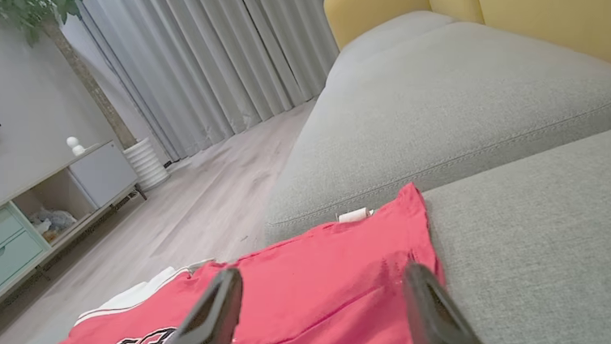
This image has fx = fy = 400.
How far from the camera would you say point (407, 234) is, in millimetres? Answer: Somewhere near 292 mm.
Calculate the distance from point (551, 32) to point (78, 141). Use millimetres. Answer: Somewhere around 2981 mm.
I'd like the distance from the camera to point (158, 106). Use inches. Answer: About 155.5 in from the camera.
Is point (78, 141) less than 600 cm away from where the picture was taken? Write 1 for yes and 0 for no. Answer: 1
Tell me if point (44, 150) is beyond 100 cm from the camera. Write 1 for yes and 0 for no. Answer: 1
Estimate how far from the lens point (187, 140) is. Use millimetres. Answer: About 4029 mm.
